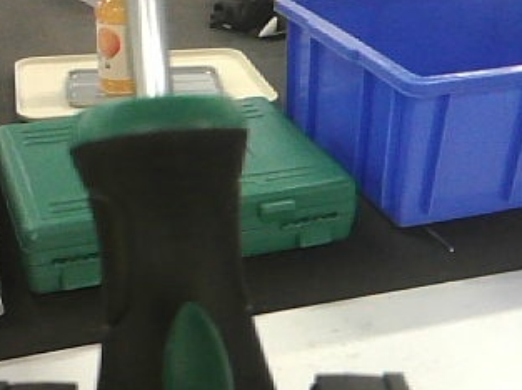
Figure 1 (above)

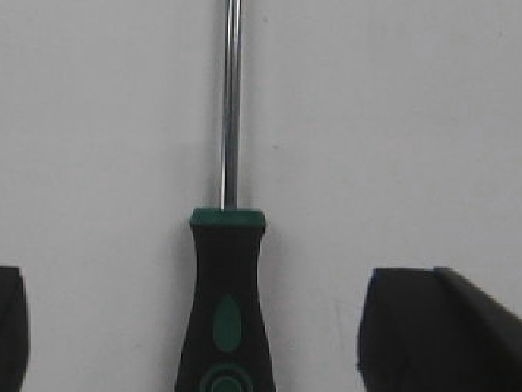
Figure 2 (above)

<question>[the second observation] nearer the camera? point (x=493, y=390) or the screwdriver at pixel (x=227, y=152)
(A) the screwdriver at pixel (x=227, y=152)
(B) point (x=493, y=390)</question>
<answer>B</answer>
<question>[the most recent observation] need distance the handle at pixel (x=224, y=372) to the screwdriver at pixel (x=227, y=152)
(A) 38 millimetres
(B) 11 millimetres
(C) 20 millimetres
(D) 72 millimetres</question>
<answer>D</answer>
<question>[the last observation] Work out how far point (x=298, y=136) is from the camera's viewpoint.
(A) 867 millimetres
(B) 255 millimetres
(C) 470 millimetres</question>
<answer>B</answer>
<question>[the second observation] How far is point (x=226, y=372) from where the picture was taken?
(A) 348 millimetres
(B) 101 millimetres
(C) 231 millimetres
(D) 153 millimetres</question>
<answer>C</answer>
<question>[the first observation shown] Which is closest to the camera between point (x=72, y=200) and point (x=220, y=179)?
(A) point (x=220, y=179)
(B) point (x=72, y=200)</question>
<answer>A</answer>
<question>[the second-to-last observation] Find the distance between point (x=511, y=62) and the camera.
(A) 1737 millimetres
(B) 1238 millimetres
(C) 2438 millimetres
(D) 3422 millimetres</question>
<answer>B</answer>
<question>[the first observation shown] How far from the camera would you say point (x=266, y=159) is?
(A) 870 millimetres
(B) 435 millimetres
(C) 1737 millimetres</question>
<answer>A</answer>
